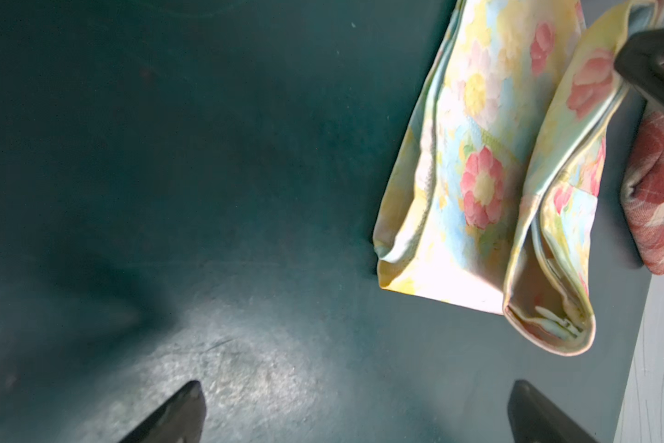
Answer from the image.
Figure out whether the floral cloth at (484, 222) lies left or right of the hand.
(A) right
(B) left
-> (A) right
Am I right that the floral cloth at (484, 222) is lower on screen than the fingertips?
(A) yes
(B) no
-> (B) no
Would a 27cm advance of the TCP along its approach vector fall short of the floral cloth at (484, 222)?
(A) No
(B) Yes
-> (A) No
